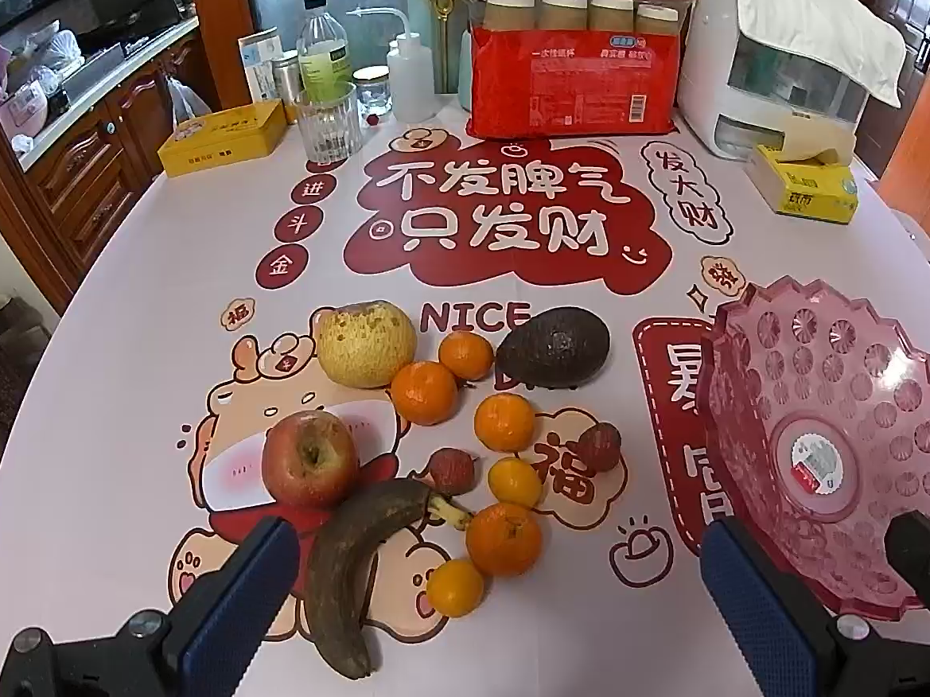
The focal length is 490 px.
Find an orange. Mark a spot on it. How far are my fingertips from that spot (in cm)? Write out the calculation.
Where the fingertips would meet: at (494, 511), depth: about 13.1 cm
Orange: at (425, 391), depth: about 32.4 cm
Forward = object depth - fingertip depth = 32.4 - 13.1 = 19.3 cm
Right of the fingertips: about -4.6 cm
Down from the fingertips: about -2.9 cm
Straight-line distance = sqrt(forward^2 + right^2 + down^2) = sqrt(19.3^2 + (-4.6)^2 + (-2.9)^2) = 20.1 cm
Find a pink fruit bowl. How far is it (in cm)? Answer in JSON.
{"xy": [831, 423], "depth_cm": 34.3}
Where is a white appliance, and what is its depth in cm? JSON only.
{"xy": [787, 61], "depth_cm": 43.4}
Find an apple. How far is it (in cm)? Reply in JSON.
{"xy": [309, 449], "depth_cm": 27.7}
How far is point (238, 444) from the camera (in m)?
0.332
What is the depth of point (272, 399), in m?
0.355
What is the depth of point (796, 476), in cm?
31.9
